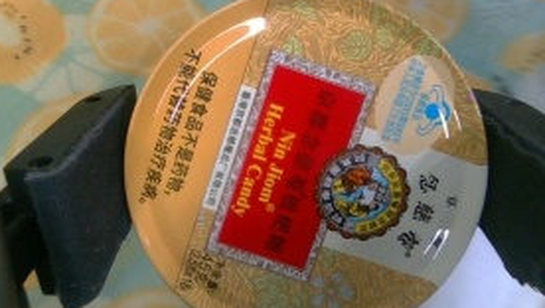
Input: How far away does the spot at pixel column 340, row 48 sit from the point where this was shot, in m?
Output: Somewhere near 0.077 m.
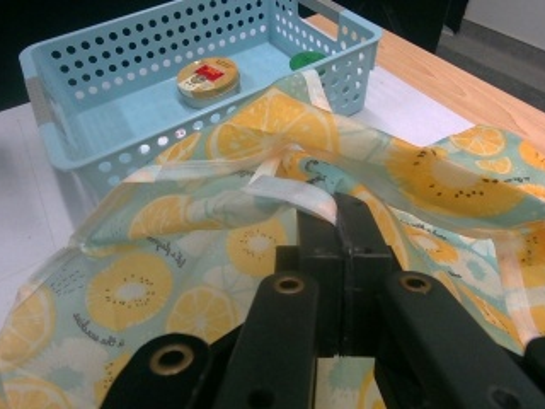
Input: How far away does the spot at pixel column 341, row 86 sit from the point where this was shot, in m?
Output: Somewhere near 0.345 m.
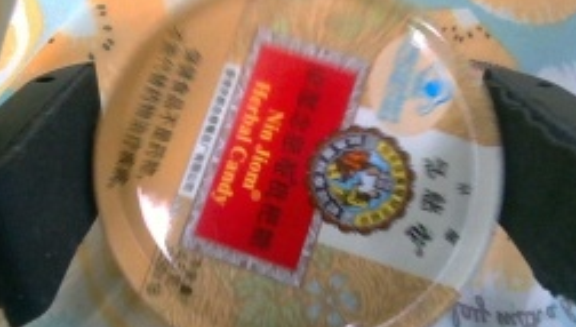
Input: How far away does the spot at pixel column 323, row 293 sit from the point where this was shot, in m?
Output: Somewhere near 0.075 m.
